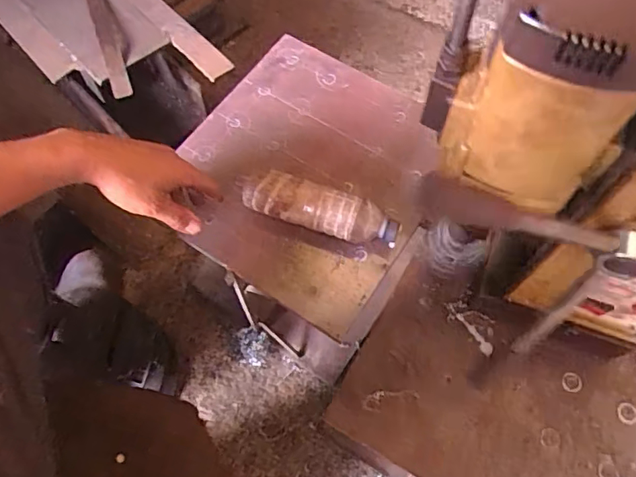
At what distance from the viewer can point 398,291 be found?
74.4cm

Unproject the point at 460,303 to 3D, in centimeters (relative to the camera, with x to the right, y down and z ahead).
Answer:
(19.7, 9.0, 72.1)

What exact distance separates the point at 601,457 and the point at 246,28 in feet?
4.574

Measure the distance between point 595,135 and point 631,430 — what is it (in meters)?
0.481

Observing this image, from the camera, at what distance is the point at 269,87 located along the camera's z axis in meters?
0.882

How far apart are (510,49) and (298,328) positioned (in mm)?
812

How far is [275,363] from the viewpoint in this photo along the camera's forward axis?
3.573 feet

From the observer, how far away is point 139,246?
1169mm

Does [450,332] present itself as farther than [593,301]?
Yes

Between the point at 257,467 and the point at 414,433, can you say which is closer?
the point at 414,433

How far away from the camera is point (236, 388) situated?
3.547 ft

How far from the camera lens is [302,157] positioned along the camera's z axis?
82.6 cm

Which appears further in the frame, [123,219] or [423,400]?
[123,219]

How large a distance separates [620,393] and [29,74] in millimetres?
1661

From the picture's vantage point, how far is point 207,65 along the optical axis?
3.079 ft

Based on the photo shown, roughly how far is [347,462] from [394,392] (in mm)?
421

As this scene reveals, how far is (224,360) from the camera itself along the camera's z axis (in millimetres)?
1098

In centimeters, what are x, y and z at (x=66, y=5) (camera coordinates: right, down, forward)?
(-48.1, -44.7, 100.2)

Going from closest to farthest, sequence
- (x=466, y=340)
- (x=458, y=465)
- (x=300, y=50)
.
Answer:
(x=458, y=465) < (x=466, y=340) < (x=300, y=50)

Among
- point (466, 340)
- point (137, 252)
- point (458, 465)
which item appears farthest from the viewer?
point (137, 252)

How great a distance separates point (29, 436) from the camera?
46.0 cm

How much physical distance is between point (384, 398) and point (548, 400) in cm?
21.5

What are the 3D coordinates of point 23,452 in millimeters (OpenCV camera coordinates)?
(-256, 186, 454)
